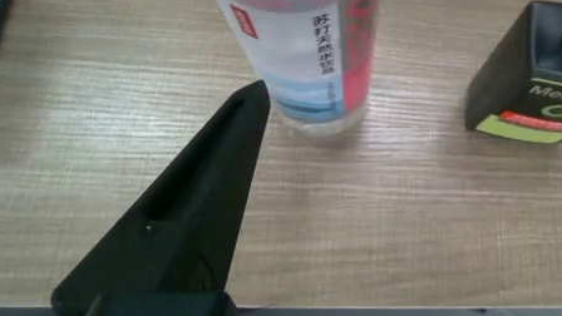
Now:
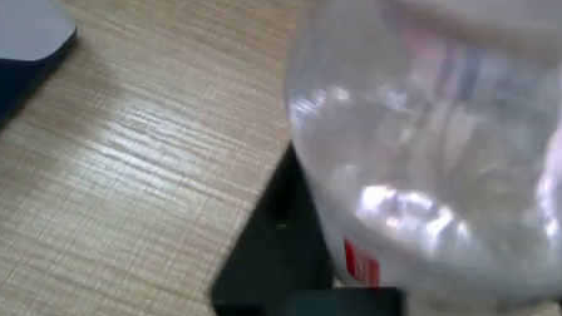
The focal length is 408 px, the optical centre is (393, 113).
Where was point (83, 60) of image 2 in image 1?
[24, 4]
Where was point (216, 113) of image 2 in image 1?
[146, 15]
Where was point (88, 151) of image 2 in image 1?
[61, 66]
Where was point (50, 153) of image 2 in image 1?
[34, 76]
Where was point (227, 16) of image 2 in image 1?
out of view
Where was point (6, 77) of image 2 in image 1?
out of view
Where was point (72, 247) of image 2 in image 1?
[79, 130]
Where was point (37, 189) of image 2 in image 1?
[36, 101]
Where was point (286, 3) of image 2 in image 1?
out of view
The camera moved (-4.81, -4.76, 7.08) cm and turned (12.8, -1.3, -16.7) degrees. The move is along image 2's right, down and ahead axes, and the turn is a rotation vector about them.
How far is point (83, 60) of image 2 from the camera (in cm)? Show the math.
Match in image 1: (24, 4)
Lens distortion: small
Corrected for the turn = (24, 4) rotated by (-12.8, 1.3, 16.7) degrees = (91, 6)
Disparity in y = 6 − 60 = -54 px
Pixels from centre = 6 − 113 = -107 px
Depth = (focal length × move down − pixels from centre × move ahead) ÷ disparity = (408 × (-4.76) − (-107) × 7.08) ÷ (-54) = (-1942.08 − (-757.56)) ÷ (-54) = -1184.52 ÷ (-54) = 21.9 cm
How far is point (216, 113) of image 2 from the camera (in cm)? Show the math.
Match in image 1: (146, 15)
Lens distortion: small
Corrected for the turn = (146, 15) rotated by (-12.8, 1.3, 16.7) degrees = (192, 46)
Disparity in y = 46 − 113 = -67 px
Pixels from centre = 46 − 113 = -67 px
Depth = (focal length × move down − pixels from centre × move ahead) ÷ disparity = (408 × (-4.76) − (-67) × 7.08) ÷ (-67) = (-1942.08 − (-474.36)) ÷ (-67) = -1467.72 ÷ (-67) = 21.9 cm
